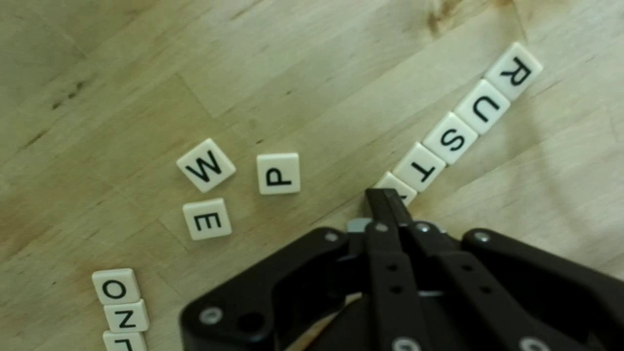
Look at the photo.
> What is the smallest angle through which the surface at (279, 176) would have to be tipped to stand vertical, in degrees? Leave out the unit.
88
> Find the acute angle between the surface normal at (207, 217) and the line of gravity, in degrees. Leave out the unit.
1
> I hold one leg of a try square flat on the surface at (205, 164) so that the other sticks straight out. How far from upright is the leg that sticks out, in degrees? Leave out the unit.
0
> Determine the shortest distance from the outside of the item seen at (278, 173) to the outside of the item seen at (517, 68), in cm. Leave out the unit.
8.7
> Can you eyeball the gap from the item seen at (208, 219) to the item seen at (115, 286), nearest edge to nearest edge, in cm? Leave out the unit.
3.6
